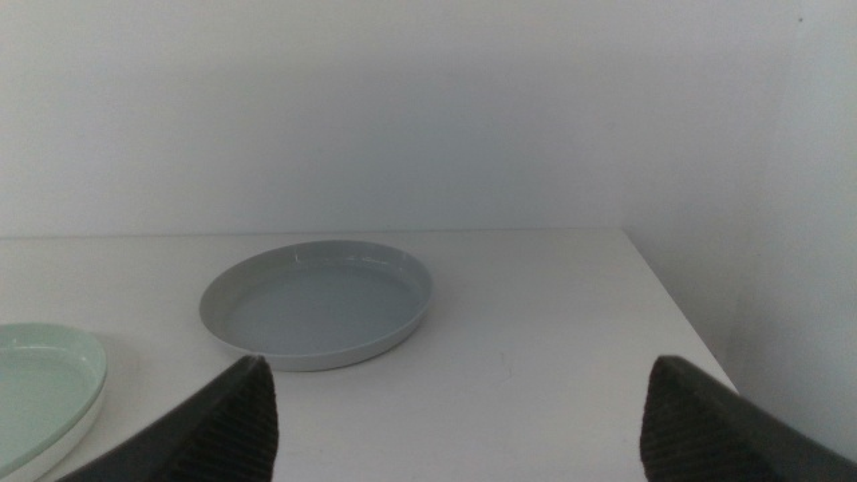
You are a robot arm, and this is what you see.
the grey bowl near <319, 303> left-right relation to gripper ... left
hand lateral shift for the mint green bowl near <51, 355> (cm; positive means right) ... -28.1
forward reach from the jaw tips to the mint green bowl near <51, 355> (cm) ... 28.3
the grey bowl near <319, 303> ahead of fingertips along the tool axis (cm) ... 36.0
